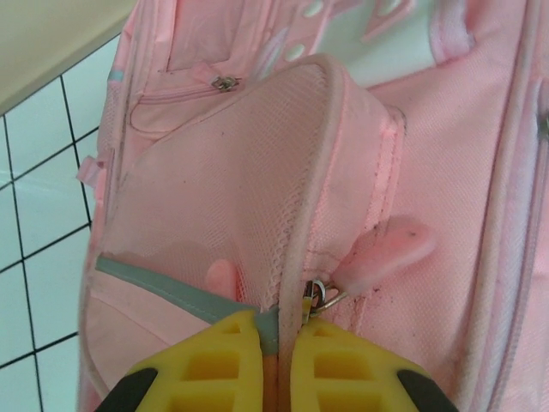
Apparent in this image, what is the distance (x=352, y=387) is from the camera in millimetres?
59

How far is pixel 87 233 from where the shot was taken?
34.6 centimetres

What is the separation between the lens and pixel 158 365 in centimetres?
6.6

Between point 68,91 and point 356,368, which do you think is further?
point 68,91

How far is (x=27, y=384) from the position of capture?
336 mm

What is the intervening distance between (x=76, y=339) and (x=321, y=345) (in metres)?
0.338

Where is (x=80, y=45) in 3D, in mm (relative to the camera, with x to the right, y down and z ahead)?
(-234, -198, 408)

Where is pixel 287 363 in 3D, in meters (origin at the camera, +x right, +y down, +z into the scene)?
(0.003, 0.032, 0.069)

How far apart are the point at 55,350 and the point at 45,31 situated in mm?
354

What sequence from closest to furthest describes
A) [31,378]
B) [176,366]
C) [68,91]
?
1. [176,366]
2. [31,378]
3. [68,91]

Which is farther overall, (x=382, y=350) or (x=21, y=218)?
(x=21, y=218)

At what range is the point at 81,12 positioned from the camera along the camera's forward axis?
0.384m

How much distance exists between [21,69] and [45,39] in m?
0.057

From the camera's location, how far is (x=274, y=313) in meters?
0.082

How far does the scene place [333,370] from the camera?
2.79 inches

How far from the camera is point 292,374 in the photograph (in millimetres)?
62

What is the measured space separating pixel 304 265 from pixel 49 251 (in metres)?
0.371
